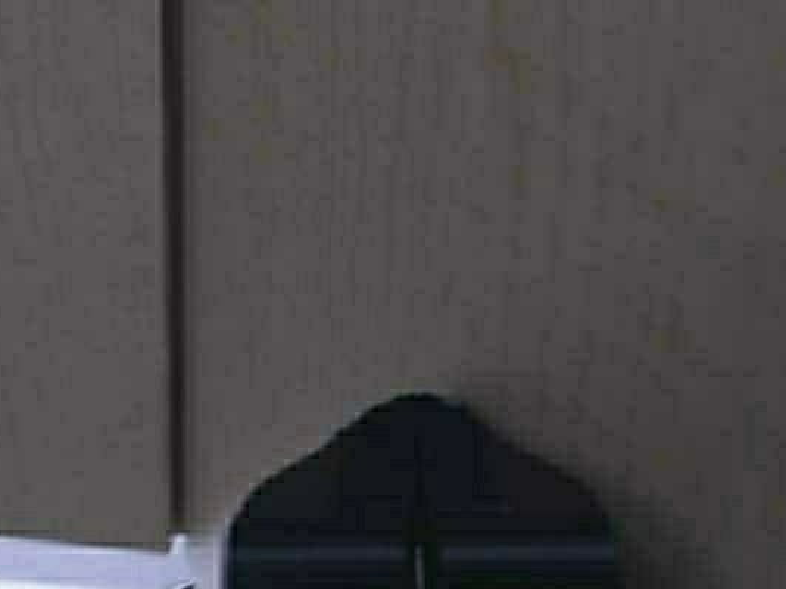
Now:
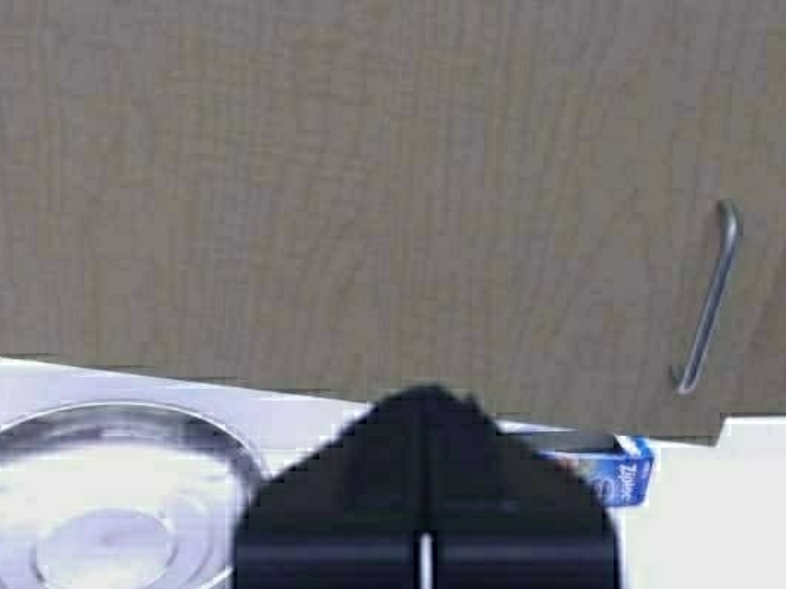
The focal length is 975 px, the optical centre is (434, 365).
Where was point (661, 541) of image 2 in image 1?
out of view
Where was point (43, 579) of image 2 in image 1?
out of view
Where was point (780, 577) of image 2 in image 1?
out of view
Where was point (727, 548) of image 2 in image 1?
out of view
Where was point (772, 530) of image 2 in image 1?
out of view
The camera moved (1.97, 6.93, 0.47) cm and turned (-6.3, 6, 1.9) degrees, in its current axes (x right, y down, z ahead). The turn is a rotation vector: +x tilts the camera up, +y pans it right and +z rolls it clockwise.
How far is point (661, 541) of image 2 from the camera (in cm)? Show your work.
In image 1: out of view, so can't triangulate
Depth ≈ 94.9 cm
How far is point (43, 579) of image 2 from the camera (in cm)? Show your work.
In image 1: out of view, so can't triangulate
Depth ≈ 79.2 cm
